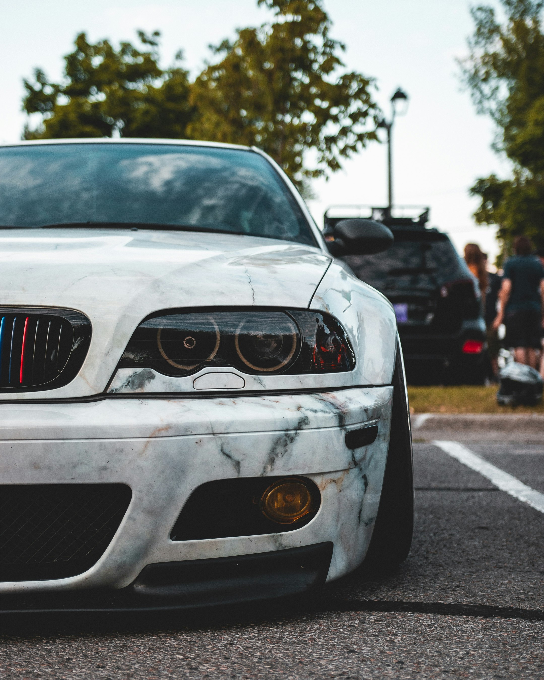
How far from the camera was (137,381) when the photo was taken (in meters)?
1.87

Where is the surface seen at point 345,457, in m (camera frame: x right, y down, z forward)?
(0.18, 0.29, 1.96)

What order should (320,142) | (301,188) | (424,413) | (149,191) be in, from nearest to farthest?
(149,191) < (424,413) < (320,142) < (301,188)

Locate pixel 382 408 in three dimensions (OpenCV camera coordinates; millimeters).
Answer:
(294, 183, 2094)

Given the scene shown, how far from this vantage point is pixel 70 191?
3176 mm

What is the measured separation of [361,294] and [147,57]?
3706 centimetres

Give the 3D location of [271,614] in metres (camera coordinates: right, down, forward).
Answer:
(0.00, 0.72, 2.07)

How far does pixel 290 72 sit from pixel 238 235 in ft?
33.8

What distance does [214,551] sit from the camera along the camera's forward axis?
6.17 ft

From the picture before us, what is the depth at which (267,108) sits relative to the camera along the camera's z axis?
12578 millimetres

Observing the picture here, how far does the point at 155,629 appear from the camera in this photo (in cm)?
196

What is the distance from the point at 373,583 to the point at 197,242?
1189 mm

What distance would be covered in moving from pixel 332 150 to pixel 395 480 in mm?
10999

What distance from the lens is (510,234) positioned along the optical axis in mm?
32812

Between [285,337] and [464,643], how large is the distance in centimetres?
86

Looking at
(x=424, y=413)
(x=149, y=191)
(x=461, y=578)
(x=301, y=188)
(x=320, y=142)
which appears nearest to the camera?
(x=461, y=578)

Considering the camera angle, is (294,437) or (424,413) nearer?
(294,437)

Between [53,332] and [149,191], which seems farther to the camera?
[149,191]

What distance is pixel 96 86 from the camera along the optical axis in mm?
35656

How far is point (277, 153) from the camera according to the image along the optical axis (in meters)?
12.9

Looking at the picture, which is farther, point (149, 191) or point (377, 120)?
point (377, 120)

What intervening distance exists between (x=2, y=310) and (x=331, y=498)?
3.04ft

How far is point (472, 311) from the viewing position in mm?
7391
